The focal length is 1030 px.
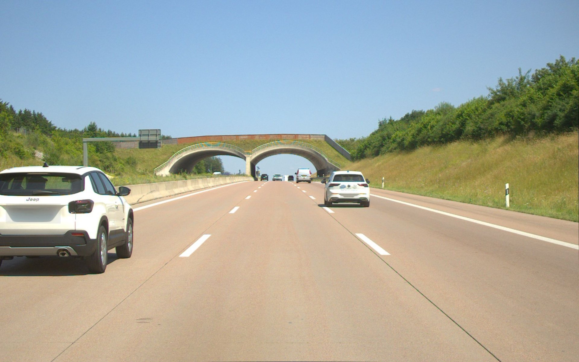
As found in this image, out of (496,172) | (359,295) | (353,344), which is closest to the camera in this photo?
(353,344)

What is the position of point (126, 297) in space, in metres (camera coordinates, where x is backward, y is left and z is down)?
(-12.22, 1.91, 1.41)

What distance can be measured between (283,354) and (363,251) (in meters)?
10.5

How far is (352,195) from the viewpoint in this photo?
39.4 meters

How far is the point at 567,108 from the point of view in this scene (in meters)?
67.4

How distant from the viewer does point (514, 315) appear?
426 inches

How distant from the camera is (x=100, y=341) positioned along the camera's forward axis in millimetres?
9065

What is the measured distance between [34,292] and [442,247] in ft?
30.8

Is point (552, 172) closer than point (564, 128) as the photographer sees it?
Yes

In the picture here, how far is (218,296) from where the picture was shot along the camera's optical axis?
12254mm

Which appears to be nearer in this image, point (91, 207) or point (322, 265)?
point (91, 207)

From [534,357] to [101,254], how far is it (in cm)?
729

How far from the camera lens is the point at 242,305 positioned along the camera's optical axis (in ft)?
37.9

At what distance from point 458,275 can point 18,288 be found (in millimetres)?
6130

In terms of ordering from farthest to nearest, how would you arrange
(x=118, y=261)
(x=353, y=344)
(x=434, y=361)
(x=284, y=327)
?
1. (x=118, y=261)
2. (x=284, y=327)
3. (x=353, y=344)
4. (x=434, y=361)

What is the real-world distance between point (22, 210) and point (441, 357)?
19.2ft

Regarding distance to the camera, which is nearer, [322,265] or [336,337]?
[336,337]

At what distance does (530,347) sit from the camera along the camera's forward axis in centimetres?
883

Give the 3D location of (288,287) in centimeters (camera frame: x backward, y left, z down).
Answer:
(-1319, -1, 140)

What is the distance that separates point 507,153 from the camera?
73.8 m

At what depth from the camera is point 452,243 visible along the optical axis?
826 inches

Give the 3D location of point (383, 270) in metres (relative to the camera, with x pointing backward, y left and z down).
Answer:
(-15.33, -1.42, 1.38)

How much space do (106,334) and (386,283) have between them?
5186 mm
